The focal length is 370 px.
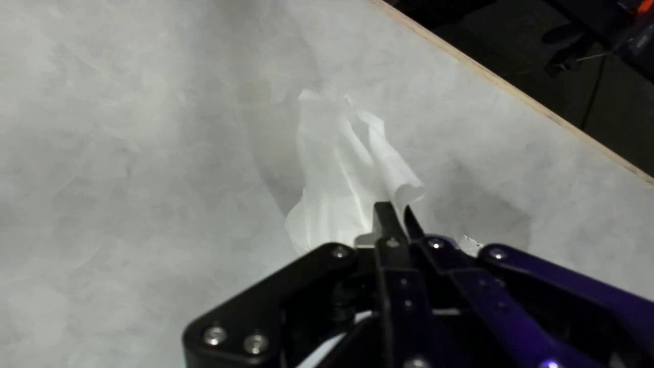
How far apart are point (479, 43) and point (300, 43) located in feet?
3.54

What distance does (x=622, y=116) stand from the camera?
1437mm

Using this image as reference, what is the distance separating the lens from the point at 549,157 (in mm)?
473

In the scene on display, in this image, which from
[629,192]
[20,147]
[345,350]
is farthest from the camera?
[629,192]

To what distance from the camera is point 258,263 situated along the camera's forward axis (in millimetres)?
397

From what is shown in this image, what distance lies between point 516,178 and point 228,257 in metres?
0.36

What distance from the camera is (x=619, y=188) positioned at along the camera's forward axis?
0.51 metres

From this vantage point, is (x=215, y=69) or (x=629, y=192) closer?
(x=215, y=69)

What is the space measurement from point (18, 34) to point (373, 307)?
1.247 feet

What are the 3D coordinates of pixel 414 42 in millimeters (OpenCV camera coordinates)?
(94, -155, 406)

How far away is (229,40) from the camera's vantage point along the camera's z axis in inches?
14.14

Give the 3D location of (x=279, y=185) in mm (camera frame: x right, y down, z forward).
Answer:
(-50, 0, 391)

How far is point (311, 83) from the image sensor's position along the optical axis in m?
0.38

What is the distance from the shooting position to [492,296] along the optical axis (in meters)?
0.09

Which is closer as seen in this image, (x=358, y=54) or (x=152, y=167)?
(x=152, y=167)

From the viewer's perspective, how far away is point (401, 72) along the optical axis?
407 mm

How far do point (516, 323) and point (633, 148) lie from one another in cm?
182.0

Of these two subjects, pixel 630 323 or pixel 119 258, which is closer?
pixel 630 323

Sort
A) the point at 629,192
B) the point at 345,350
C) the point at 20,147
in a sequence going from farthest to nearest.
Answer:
1. the point at 629,192
2. the point at 20,147
3. the point at 345,350

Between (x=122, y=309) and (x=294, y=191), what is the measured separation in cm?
20.5

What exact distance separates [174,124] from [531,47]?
1340 millimetres

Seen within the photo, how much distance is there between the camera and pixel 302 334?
105 millimetres

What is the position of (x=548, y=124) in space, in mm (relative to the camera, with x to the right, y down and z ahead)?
(273, -76, 464)
